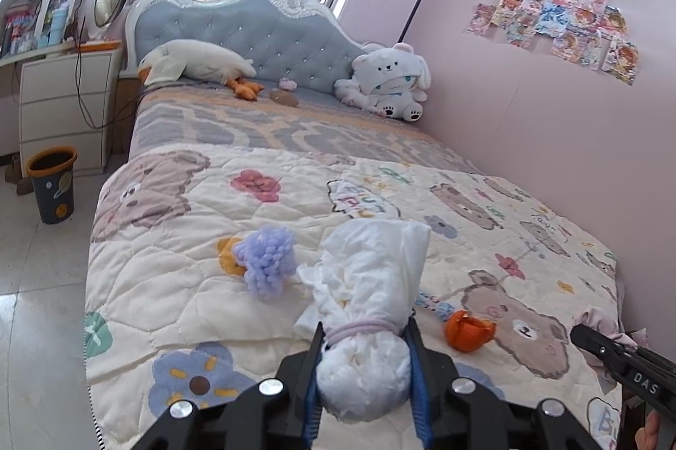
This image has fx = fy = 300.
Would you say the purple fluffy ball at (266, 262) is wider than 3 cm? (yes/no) Yes.
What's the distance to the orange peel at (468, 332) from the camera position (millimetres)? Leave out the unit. 320
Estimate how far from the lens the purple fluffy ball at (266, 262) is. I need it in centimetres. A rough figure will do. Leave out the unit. 25
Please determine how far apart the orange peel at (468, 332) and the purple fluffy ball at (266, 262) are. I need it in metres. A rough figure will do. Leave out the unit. 0.23
